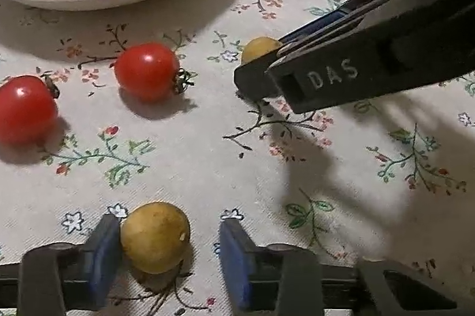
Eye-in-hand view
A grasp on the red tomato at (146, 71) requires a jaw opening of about three centimetres.
